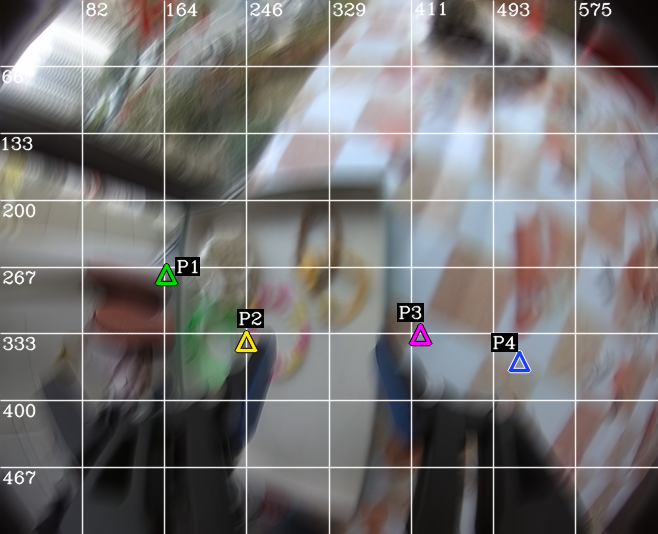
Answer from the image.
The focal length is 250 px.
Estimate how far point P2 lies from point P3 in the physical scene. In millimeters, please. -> About 156 millimeters
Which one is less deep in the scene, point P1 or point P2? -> Point P2
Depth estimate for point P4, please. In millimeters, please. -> About 152 millimeters
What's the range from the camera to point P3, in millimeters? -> About 187 millimeters
